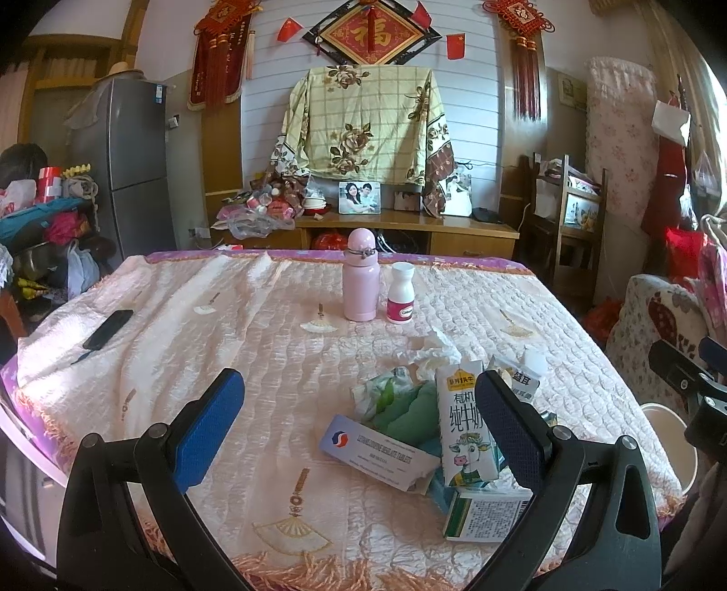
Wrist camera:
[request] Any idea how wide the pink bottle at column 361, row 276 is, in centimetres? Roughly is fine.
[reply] 7
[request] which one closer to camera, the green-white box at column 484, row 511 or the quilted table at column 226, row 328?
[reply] green-white box
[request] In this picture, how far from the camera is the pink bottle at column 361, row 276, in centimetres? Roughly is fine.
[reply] 48
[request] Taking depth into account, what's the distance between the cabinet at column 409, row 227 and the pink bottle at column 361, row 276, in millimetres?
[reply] 1120
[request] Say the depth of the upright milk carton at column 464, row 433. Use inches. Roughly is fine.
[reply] 8
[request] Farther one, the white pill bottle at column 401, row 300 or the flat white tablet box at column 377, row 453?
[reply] white pill bottle
